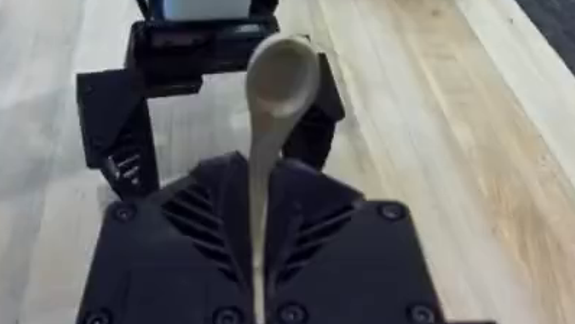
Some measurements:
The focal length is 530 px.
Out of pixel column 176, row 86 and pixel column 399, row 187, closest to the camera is pixel column 176, row 86.
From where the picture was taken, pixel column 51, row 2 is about 0.570 m away.
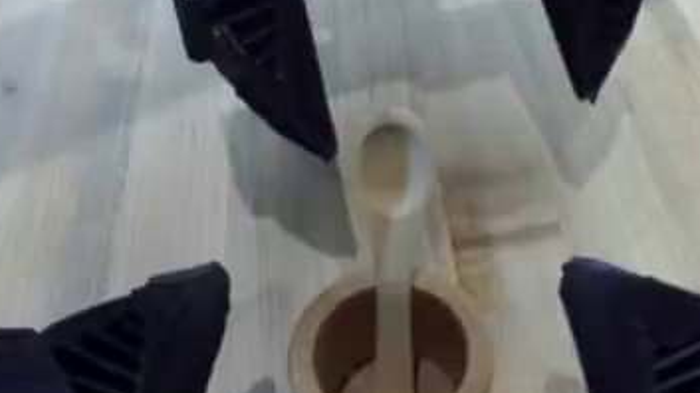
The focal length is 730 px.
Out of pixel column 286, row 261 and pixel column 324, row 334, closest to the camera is pixel column 324, row 334.
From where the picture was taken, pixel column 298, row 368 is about 0.201 m away.
